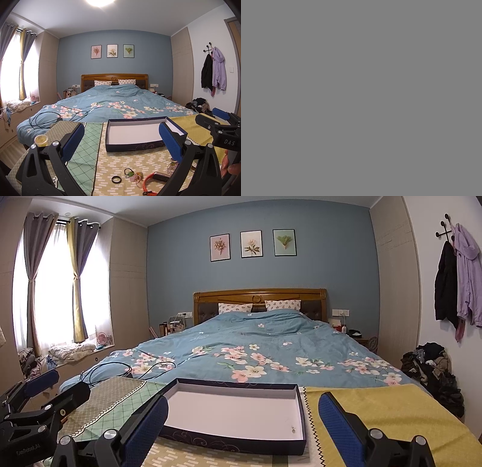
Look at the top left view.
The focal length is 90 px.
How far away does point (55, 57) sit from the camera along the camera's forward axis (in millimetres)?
2165

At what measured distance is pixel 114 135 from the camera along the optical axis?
341 millimetres

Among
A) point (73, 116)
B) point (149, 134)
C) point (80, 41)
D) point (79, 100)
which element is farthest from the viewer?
point (80, 41)

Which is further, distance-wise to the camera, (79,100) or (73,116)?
(79,100)

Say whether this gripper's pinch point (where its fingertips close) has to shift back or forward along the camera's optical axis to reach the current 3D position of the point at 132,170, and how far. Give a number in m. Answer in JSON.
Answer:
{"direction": "forward", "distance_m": 0.036}

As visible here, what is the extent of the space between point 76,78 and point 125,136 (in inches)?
100.43

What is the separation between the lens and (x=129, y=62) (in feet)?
7.869

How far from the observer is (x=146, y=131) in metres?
0.363

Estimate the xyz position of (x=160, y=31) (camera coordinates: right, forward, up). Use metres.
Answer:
(1.163, 2.066, 1.967)

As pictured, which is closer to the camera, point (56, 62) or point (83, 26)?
point (83, 26)

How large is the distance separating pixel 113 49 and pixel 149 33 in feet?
4.024

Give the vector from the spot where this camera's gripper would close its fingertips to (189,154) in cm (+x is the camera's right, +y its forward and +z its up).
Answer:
(5.1, -8.6, -0.8)

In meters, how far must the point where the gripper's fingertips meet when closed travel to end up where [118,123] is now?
0.306

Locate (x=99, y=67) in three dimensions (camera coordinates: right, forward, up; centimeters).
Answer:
(-59.9, 239.0, 82.0)

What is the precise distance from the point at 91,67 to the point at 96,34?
104.3cm

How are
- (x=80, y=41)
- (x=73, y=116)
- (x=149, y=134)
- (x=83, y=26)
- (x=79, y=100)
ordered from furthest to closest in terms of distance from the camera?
(x=80, y=41) > (x=83, y=26) > (x=79, y=100) > (x=73, y=116) > (x=149, y=134)

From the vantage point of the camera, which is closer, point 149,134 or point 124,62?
point 149,134

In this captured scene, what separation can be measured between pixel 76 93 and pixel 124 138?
8.212 ft

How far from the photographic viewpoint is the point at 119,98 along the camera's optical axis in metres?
1.263

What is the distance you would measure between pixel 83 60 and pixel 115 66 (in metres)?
0.946

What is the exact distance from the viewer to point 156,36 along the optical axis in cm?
226.8

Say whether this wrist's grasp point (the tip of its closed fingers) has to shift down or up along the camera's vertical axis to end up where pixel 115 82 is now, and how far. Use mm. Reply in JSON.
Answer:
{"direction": "up", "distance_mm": 415}

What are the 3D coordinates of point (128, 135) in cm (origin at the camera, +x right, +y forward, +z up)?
(2.9, 34.5, -14.9)

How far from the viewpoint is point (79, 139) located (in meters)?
0.089

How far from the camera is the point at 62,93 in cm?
247.7

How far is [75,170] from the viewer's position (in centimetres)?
15.6

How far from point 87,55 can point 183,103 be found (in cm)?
290.6
